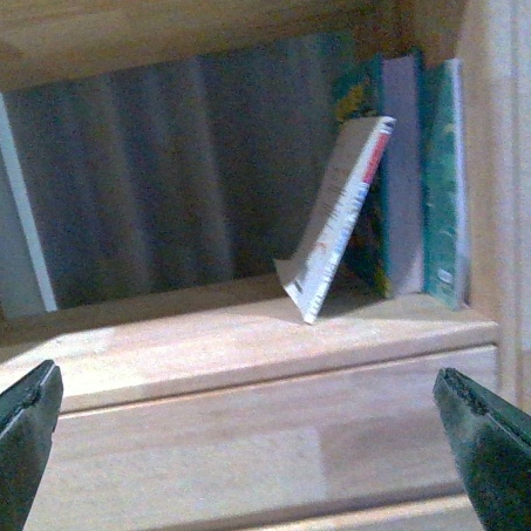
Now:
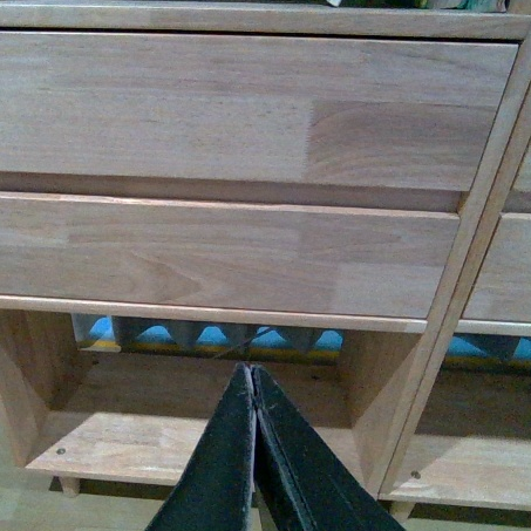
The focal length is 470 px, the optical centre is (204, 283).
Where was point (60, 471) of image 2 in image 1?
out of view
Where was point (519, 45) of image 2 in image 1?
[497, 346]
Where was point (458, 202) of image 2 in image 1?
hidden
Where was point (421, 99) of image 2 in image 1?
[421, 405]
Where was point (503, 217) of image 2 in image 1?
out of view
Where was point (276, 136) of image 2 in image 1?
[288, 465]
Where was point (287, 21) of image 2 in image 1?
[275, 369]
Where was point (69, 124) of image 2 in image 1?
[75, 494]
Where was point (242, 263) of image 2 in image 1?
out of view
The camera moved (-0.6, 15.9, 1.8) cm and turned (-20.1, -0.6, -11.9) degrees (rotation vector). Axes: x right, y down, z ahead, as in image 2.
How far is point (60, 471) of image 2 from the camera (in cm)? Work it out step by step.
In image 1: out of view, so can't triangulate
Depth by eye: about 76.8 cm
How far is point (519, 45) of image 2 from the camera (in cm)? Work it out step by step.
In image 1: (497, 346)
Lens distortion: small
Corrected for the turn = (497, 346) rotated by (20.1, 0.6, 11.9) degrees = (499, 241)
Disparity in y = 241 - 45 = 196 px
Pixels from centre = 241 - 283 = -42 px
Depth = (focal length * move down - pixels from centre * move ahead) / disparity = (470 * 15.9 - (-42) * 1.8) / 196 = (7473 - (-75.6)) / 196 = 7548.6 / 196 = 38.5 cm
